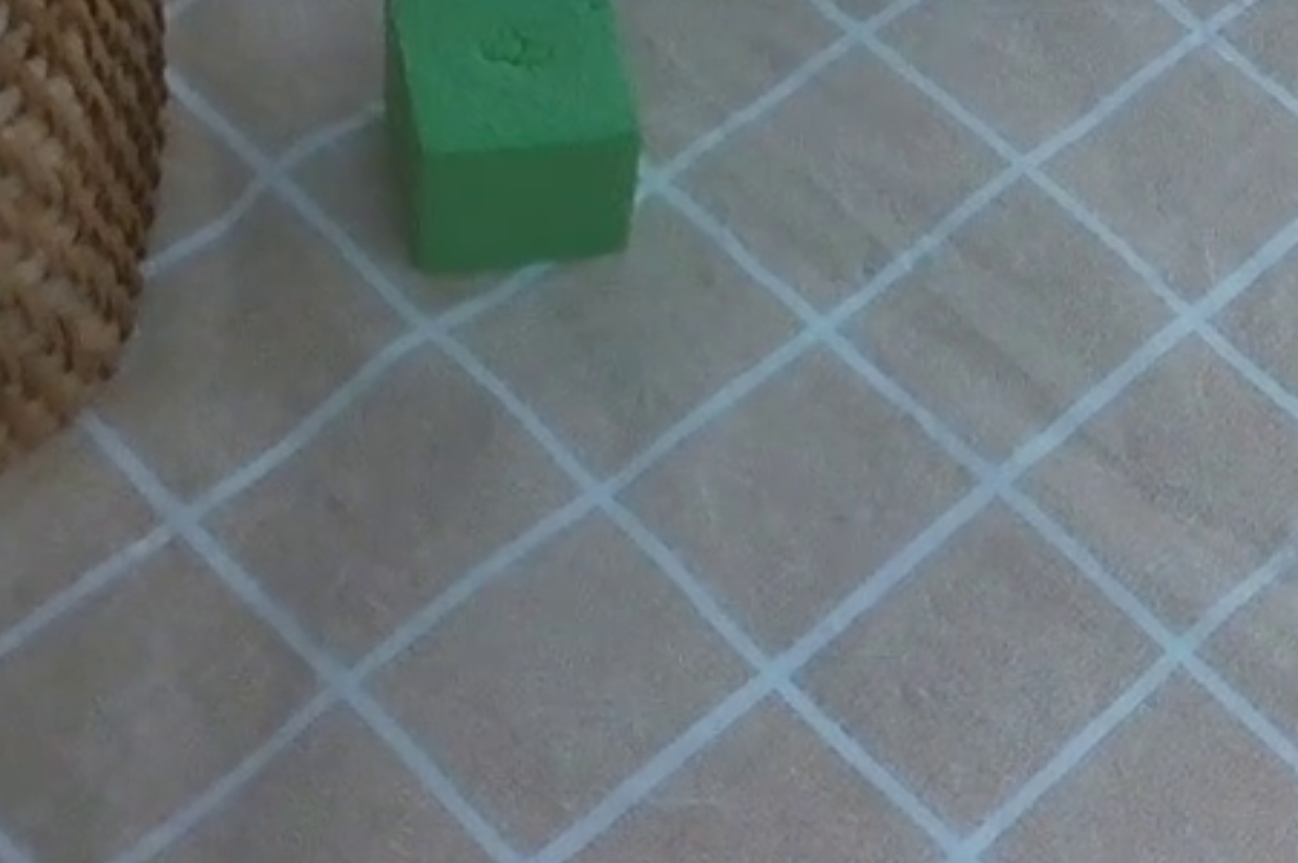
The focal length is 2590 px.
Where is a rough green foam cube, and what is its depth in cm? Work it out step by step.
Position in the image: (505, 67)
Opposite edges: (390, 130), (633, 100)
Span in the image = sqrt((633 - 390)^2 + (130 - 100)^2) = 245 px
Actual span ≈ 3.7 cm
Distance = focal length * actual span / span in the image = 2590 * 3.7 / 245 = 39.1 cm
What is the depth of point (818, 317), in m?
0.424
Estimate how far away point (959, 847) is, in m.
0.378
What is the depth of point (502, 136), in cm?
39.5
